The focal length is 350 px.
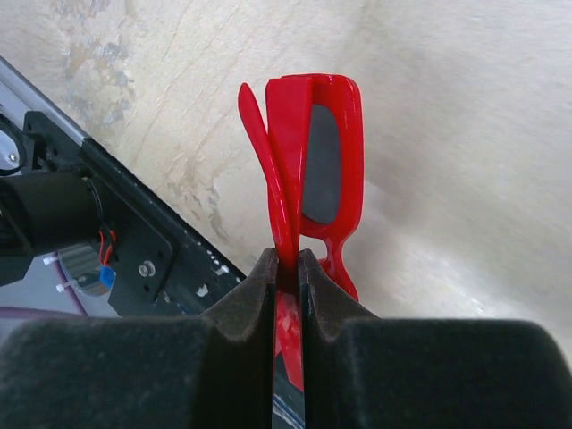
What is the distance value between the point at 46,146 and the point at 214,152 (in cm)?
18.7

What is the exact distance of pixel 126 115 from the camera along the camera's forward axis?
0.885 ft

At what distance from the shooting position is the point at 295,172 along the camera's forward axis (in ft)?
0.426

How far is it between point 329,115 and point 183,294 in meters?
0.201

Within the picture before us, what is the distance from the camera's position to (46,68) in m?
0.302

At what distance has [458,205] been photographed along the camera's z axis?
17.4 centimetres

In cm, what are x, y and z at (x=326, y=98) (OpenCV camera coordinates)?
(1.4, -4.8, 13.9)

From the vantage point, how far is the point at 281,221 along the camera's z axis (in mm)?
131

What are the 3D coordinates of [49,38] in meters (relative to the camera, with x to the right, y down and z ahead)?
(-0.202, -0.151, 0.289)

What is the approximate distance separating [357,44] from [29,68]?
306 millimetres

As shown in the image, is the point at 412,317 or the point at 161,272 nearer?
the point at 412,317

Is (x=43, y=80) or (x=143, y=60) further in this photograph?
(x=43, y=80)

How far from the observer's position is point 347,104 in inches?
5.45

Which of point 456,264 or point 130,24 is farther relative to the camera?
point 130,24

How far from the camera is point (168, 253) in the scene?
26.8 cm

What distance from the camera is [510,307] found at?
6.85 inches

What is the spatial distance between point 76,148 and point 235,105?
170 millimetres

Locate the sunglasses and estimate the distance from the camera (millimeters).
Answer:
[315,162], 149 millimeters
